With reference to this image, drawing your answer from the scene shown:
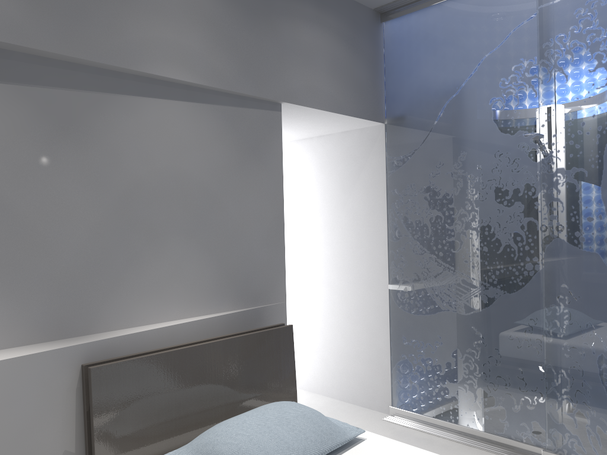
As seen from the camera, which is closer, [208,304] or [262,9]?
[208,304]

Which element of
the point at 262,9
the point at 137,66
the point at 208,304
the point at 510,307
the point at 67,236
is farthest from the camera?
the point at 510,307

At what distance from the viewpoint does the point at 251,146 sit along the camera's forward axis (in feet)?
9.03

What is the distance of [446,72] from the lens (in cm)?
323

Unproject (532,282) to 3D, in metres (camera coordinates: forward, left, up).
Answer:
(2.89, -1.26, -0.30)

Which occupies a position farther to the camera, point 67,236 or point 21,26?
point 67,236

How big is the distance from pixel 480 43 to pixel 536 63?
0.37 m

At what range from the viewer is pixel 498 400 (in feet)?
9.98

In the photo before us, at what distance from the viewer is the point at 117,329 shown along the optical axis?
2222 millimetres

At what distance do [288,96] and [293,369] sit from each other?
1467 mm

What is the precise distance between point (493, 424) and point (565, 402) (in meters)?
0.47

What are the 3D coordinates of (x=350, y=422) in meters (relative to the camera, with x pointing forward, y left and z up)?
(3.51, -0.31, -1.30)

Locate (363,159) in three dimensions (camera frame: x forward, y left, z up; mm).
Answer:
(3730, -423, 482)

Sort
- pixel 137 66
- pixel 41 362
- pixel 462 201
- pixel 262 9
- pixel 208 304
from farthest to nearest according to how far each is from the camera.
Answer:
pixel 462 201 → pixel 262 9 → pixel 208 304 → pixel 137 66 → pixel 41 362

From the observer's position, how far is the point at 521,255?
115 inches

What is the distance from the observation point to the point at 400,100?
3.47 meters

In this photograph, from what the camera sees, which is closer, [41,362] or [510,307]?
[41,362]

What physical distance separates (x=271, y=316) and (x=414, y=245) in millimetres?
1138

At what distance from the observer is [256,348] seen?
2475 millimetres

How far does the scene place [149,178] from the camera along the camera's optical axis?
2.34 metres

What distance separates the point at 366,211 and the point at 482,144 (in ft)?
3.15

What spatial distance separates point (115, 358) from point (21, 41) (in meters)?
1.23

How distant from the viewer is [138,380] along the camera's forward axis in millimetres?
2049
